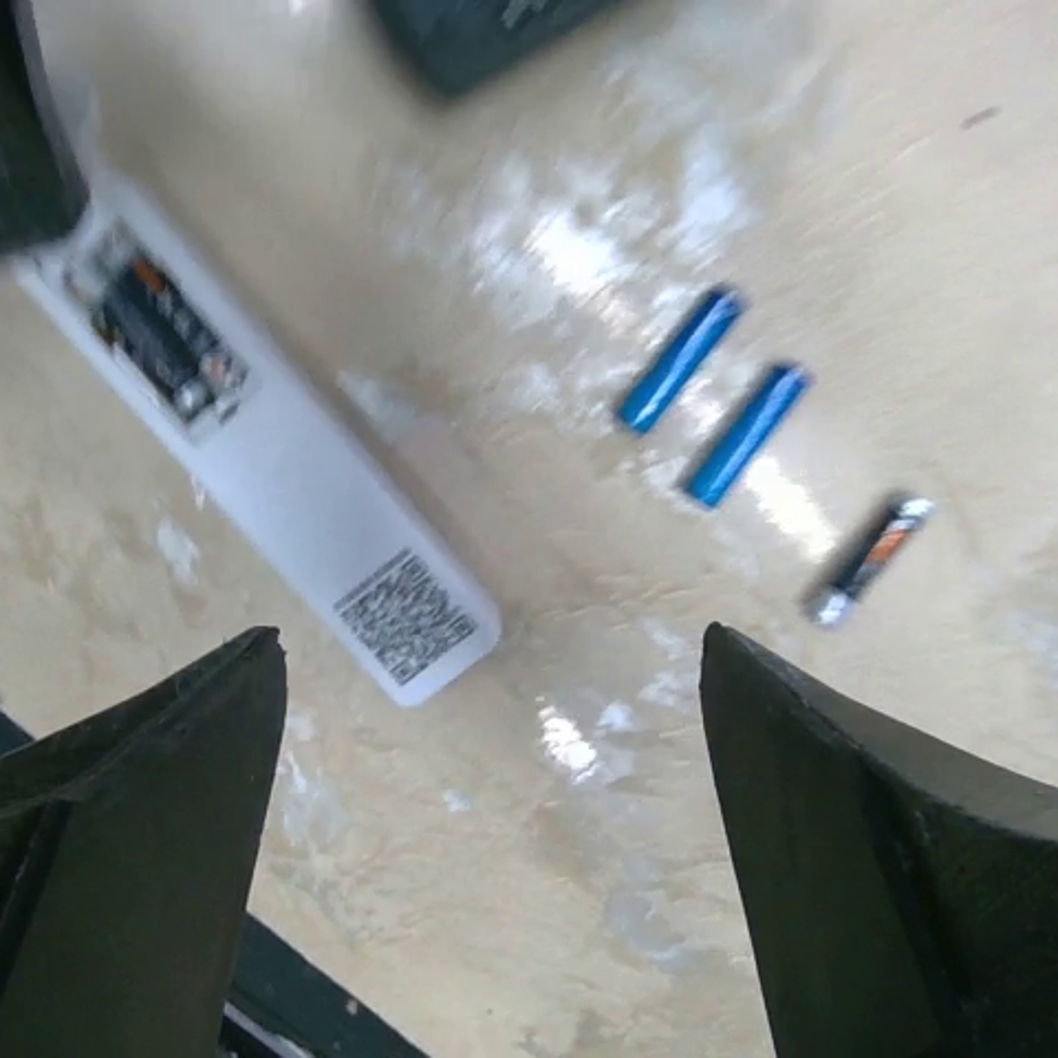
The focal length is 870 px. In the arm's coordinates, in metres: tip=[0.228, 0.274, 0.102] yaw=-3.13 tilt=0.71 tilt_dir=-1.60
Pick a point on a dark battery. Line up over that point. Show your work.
Dark battery: pixel (902, 519)
Where the gripper would land: (485, 552)
Error right in the picture ≈ 0.113 m
Error up in the picture ≈ 0.010 m
Picture right, in the arm's axes = (cos(yaw), sin(yaw)) = (cos(-3.13), sin(-3.13)) = (-1.000, -0.012)
Picture up, in the arm's axes = (-sin(yaw), cos(yaw)) = (0.012, -1.000)
Move = error right × picture right + error up × picture up = 0.113 × (-1.000, -0.012) + 0.010 × (0.012, -1.000) = (-0.113, -0.011) m
Target = tip + move = (0.228, 0.274) + (-0.113, -0.011) = (0.115, 0.263) m
Distance to move = √((-0.113)² + (-0.011)²) = 0.114 m
Already lined up (within 0.02 m)? 0.114 ≥ 0.02, so no
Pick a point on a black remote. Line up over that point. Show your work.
Black remote: pixel (461, 42)
Where the gripper would land: (485, 552)
Error right in the picture ≈ -0.006 m
Error up in the picture ≈ 0.121 m
Picture right, in the arm's axes = (cos(yaw), sin(yaw)) = (cos(-3.13), sin(-3.13)) = (-1.000, -0.012)
Picture up, in the arm's axes = (-sin(yaw), cos(yaw)) = (0.012, -1.000)
Move = error right × picture right + error up × picture up = -0.006 × (-1.000, -0.012) + 0.121 × (0.012, -1.000) = (0.007, -0.121) m
Target = tip + move = (0.228, 0.274) + (0.007, -0.121) = (0.235, 0.153) m
Distance to move = √(0.007² + (-0.121)²) = 0.121 m
Already lined up (within 0.02 m)? 0.121 ≥ 0.02, so no
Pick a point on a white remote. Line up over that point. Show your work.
White remote: pixel (126, 287)
Where the gripper would land: (485, 552)
Error right in the picture ≈ -0.085 m
Error up in the picture ≈ 0.069 m
Picture right, in the arm's axes = (cos(yaw), sin(yaw)) = (cos(-3.13), sin(-3.13)) = (-1.000, -0.012)
Picture up, in the arm's axes = (-sin(yaw), cos(yaw)) = (0.012, -1.000)
Move = error right × picture right + error up × picture up = -0.085 × (-1.000, -0.012) + 0.069 × (0.012, -1.000) = (0.086, -0.068) m
Target = tip + move = (0.228, 0.274) + (0.086, -0.068) = (0.314, 0.206) m
Distance to move = √(0.086² + (-0.068)²) = 0.110 m
Already lined up (within 0.02 m)? 0.110 ≥ 0.02, so no
